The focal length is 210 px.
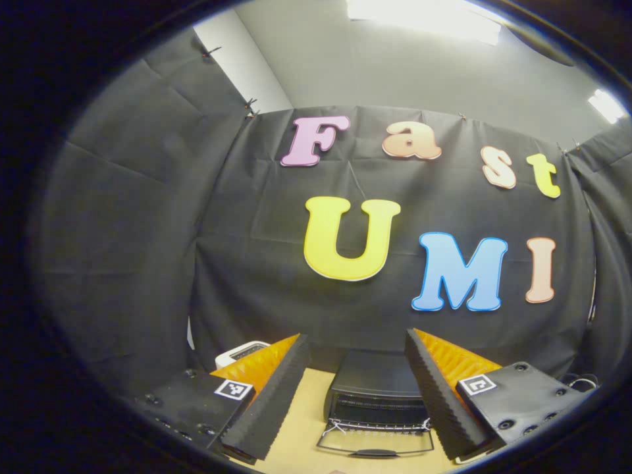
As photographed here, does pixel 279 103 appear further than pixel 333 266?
Yes

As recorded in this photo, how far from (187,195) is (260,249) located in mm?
444

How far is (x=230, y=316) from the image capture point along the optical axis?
83.3cm

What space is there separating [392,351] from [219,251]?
2.751ft

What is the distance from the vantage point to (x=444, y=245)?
2.087ft

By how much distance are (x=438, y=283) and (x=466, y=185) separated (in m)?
0.452

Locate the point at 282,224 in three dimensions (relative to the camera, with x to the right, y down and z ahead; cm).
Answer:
(-13.5, -5.8, 82.5)

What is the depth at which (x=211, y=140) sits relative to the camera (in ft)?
2.955

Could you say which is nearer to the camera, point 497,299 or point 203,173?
point 497,299

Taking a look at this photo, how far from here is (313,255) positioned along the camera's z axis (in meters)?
0.751

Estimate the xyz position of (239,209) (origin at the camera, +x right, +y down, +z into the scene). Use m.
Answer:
(-0.340, -0.140, 0.888)

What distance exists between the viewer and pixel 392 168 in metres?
0.752

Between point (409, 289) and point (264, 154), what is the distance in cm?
93.4

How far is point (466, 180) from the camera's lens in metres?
0.649

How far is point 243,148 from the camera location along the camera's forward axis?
97.7cm

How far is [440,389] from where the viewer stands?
2.24 inches

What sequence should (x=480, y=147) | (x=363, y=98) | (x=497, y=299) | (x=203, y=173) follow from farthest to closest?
(x=363, y=98), (x=203, y=173), (x=480, y=147), (x=497, y=299)

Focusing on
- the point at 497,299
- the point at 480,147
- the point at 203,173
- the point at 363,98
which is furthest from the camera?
the point at 363,98

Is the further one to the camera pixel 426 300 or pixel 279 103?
pixel 279 103

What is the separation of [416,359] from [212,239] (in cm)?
95.8

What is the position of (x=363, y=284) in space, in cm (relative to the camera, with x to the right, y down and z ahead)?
(16.0, 18.3, 68.9)

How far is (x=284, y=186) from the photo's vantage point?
0.869 m

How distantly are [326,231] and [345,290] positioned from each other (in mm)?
249
